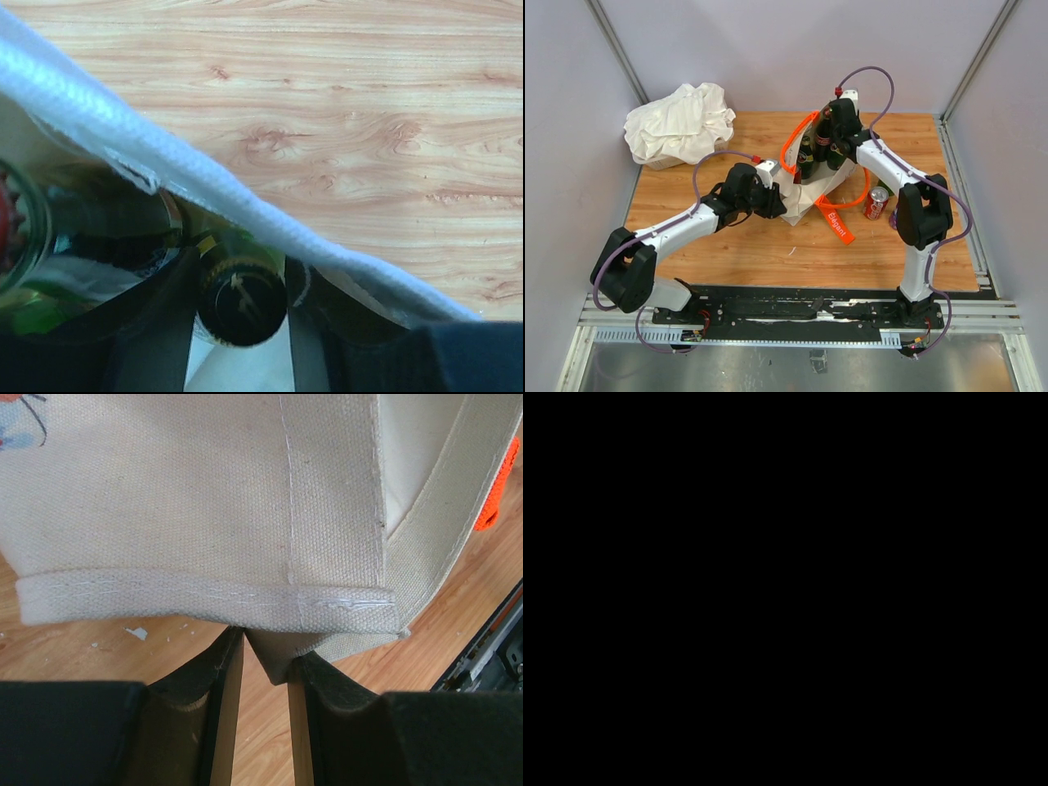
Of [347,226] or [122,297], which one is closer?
[122,297]

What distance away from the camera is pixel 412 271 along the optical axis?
0.312 metres

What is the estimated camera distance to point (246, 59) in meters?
0.331

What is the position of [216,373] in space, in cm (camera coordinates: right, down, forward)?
(-3.4, 13.2, 27.8)

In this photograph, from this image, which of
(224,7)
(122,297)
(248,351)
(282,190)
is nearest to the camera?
(122,297)

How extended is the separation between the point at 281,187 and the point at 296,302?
212mm

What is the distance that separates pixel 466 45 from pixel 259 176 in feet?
0.755

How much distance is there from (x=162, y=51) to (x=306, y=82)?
12.5cm

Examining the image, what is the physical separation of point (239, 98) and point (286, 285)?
0.231 meters

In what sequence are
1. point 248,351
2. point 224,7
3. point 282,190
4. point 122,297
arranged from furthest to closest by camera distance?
point 224,7
point 282,190
point 248,351
point 122,297

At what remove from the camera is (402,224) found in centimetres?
31.8

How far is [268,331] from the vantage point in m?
0.117

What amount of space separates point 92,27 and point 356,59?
0.228m

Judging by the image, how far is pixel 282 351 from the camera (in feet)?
0.949

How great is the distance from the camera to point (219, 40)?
33.2 cm

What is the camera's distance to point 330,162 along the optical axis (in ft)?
1.056

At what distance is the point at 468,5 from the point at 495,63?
6.1 centimetres

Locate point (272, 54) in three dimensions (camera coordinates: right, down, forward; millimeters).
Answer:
(9, -122, 334)

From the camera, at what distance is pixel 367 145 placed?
328 millimetres

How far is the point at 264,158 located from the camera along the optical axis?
31.7 centimetres

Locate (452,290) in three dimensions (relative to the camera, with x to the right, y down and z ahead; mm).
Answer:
(157, 78, 312)

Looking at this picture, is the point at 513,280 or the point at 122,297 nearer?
the point at 122,297

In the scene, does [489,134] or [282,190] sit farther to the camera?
[489,134]
